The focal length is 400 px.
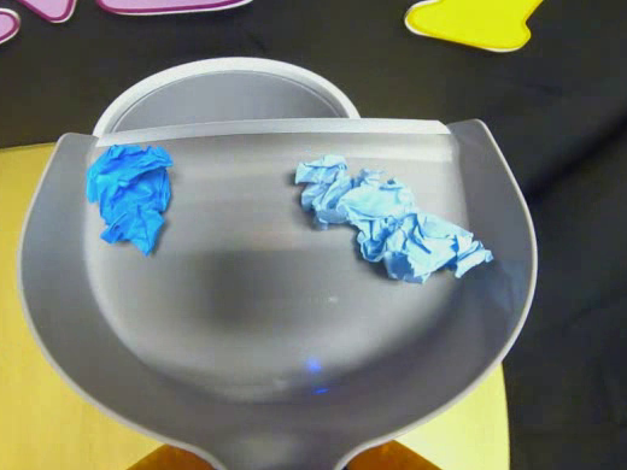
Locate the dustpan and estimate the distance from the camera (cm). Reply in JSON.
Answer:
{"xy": [274, 289], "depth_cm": 16.7}

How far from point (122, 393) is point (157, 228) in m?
0.087

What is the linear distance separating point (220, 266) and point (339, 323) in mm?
60

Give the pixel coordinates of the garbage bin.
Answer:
(222, 87)

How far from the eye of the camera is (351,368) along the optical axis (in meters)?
0.153

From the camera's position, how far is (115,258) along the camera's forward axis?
6.50 inches

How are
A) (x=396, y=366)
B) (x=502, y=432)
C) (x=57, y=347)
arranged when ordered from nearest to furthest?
(x=57, y=347)
(x=396, y=366)
(x=502, y=432)

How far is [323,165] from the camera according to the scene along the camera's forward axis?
0.179 m

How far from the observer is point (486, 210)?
0.163 meters

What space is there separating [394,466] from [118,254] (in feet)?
0.505

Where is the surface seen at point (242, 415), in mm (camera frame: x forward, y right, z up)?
(131, -26, -78)

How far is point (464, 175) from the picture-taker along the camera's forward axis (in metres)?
0.179

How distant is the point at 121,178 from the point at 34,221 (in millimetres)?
49

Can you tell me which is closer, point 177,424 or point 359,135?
point 177,424

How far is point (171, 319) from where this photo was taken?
6.22 inches

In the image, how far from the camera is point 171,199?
0.176 metres

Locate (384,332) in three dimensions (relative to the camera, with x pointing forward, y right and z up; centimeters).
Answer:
(16.0, 3.1, -4.7)

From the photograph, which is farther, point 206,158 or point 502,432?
point 502,432

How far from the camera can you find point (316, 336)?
0.527ft
